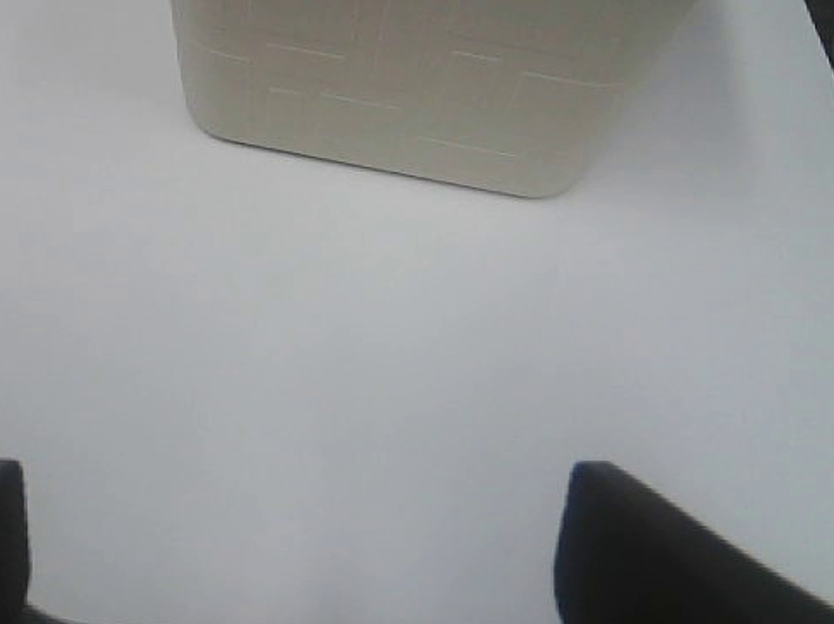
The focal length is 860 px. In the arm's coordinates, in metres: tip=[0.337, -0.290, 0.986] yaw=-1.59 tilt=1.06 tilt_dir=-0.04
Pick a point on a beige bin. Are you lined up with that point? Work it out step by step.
Beige bin: pixel (432, 36)
Where the gripper would land if lowered straight down: below the picture
Error right in the picture ≈ 0.056 m
Error up in the picture ≈ 0.216 m
Picture right, in the arm's axes = (cos(yaw), sin(yaw)) = (cos(-1.59), sin(-1.59)) = (-0.019, -1.000)
Picture up, in the arm's axes = (-sin(yaw), cos(yaw)) = (1.000, -0.019)
Move = error right × picture right + error up × picture up = 0.056 × (-0.019, -1.000) + 0.216 × (1.000, -0.019) = (0.215, -0.060) m
New position = tip + move = (0.337, -0.290) + (0.215, -0.060) = (0.552, -0.350) m
Length of the move = √(0.215² + (-0.060)²) = 0.223 m
Lined up (within 0.02 m)? 0.223 ≥ 0.02, so no
